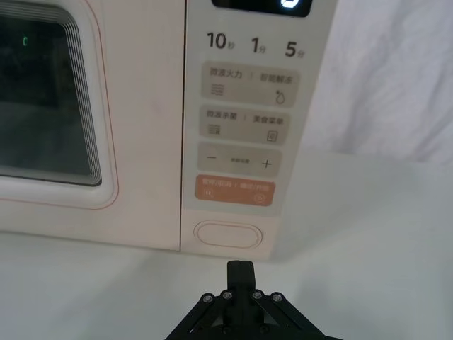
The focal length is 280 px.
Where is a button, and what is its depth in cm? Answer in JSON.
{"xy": [228, 234], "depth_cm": 23.1}
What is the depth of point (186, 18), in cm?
14.9
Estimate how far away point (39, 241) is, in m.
0.255
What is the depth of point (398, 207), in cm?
36.7
